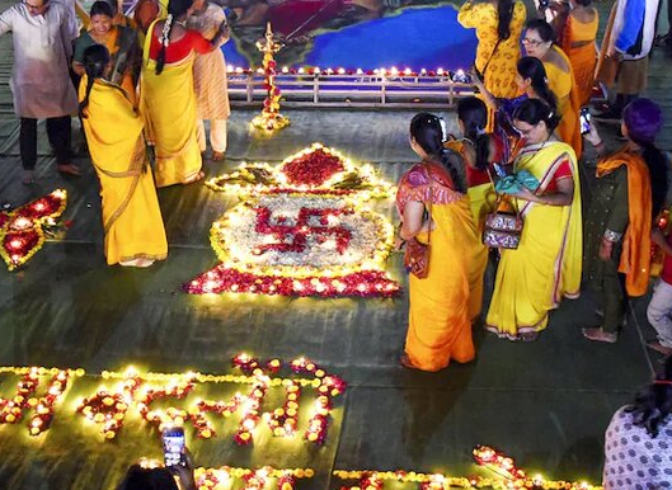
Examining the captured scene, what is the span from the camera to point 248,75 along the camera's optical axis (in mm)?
8484

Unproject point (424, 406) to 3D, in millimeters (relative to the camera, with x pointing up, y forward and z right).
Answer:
(-860, 4998, 472)

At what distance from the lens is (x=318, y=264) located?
6.24 m

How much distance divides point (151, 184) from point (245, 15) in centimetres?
512

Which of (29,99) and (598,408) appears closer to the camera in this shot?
(598,408)

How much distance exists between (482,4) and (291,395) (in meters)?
3.38

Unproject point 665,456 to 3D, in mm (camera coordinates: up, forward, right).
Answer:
(-739, 3320, 1149)

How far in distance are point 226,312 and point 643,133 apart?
263 centimetres

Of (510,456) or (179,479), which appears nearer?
(179,479)

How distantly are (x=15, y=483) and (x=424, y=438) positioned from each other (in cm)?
204

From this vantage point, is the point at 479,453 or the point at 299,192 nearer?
the point at 479,453

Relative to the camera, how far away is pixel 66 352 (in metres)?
5.43

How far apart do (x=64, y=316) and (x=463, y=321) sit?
245 cm

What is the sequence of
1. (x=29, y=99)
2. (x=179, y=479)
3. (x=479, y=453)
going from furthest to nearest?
(x=29, y=99) > (x=479, y=453) > (x=179, y=479)

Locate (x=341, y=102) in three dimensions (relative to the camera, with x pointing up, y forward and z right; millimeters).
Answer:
(1313, 8633, 46)

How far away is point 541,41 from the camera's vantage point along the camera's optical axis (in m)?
5.86

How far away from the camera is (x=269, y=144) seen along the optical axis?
7.86 meters

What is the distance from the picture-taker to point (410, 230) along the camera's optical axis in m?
4.76

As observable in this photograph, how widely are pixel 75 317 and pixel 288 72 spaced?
389 centimetres

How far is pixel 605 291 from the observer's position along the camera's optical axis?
5398mm

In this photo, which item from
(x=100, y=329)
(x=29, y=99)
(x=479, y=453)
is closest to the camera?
(x=479, y=453)

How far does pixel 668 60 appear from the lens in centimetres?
948

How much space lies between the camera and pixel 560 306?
5810 mm
